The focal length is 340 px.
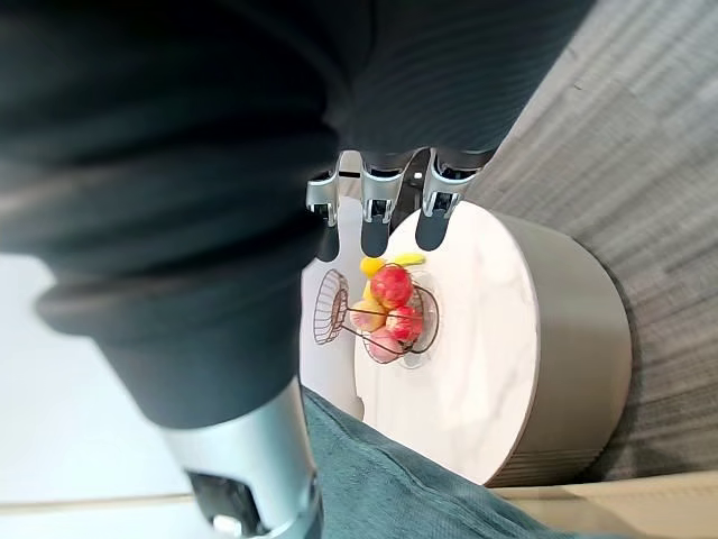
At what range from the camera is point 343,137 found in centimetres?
6.9

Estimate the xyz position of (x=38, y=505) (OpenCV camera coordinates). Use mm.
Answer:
(-656, 469, 701)

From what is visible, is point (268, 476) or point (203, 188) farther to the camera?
point (268, 476)

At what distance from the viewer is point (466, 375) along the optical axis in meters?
0.580

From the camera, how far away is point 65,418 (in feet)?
2.493

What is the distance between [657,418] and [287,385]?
73.2cm

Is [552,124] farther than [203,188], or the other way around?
[552,124]

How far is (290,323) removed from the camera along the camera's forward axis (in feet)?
0.222

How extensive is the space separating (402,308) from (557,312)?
0.281 m

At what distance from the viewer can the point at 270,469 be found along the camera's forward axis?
7.5cm

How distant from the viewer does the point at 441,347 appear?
0.662 meters

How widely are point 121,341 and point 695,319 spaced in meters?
0.746

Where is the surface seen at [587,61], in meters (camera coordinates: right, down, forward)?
(0.525, -0.492, 0.746)

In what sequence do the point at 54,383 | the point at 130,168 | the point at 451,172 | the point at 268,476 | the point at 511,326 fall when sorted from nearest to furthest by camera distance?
the point at 130,168, the point at 268,476, the point at 451,172, the point at 511,326, the point at 54,383

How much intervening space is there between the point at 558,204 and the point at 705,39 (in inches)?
13.84

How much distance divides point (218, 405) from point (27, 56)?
5.7 cm

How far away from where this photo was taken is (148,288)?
52mm

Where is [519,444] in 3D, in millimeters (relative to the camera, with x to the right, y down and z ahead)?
(246, 233, 493)

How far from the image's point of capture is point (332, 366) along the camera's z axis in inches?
40.91

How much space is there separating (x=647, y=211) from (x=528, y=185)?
29.0 centimetres

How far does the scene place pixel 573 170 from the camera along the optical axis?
2.479 feet

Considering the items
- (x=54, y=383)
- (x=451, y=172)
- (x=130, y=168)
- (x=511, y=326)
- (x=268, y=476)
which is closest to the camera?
(x=130, y=168)

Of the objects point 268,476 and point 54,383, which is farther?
point 54,383
